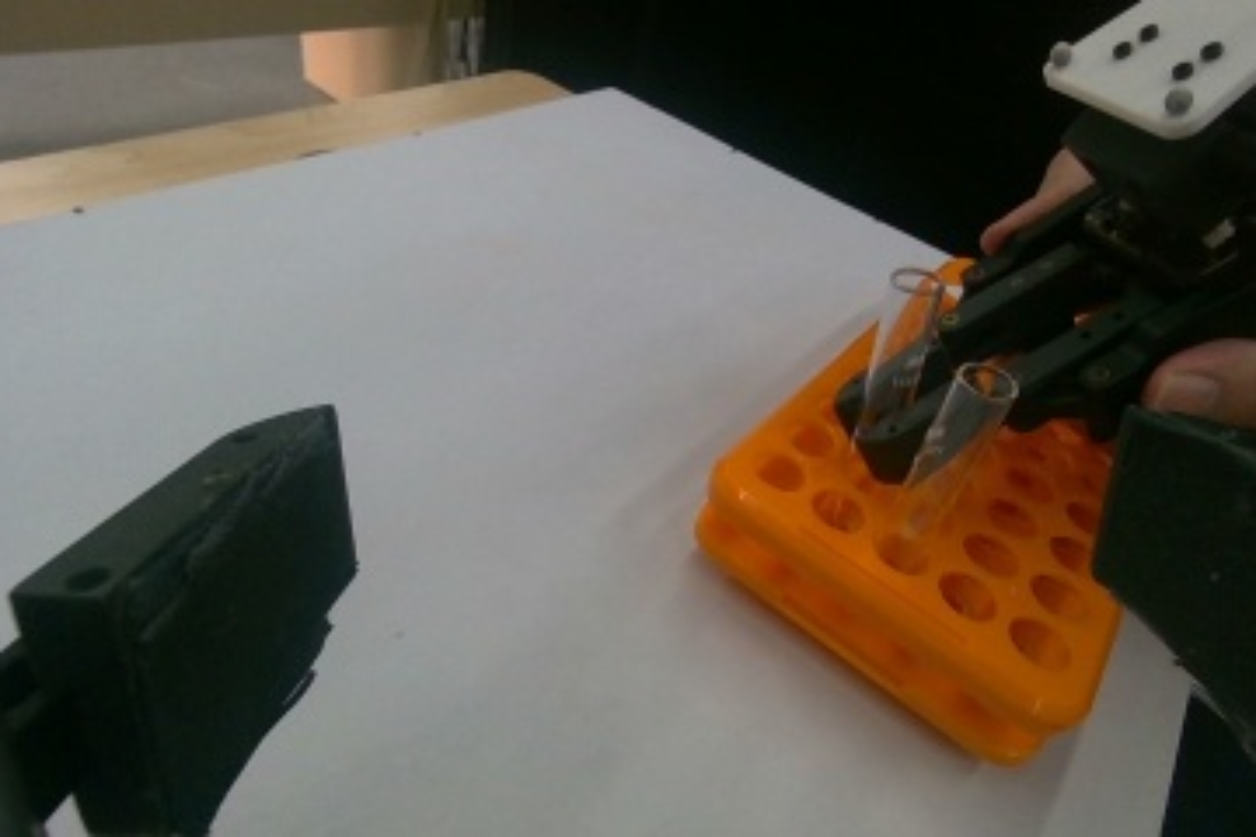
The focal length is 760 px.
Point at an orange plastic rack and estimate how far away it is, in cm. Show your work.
Position in the image: (971, 615)
Edge pixels: (779, 410), (1107, 652)
Apparent size = sqrt((1107 - 779)^2 + (652 - 410)^2) = 408 px
True size ≈ 12.3 cm
Depth = focal length * true size / apparent size = 760 * 12.3 / 408 = 22.9 cm
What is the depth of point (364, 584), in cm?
24.4
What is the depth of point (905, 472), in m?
0.236
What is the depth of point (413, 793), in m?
0.200
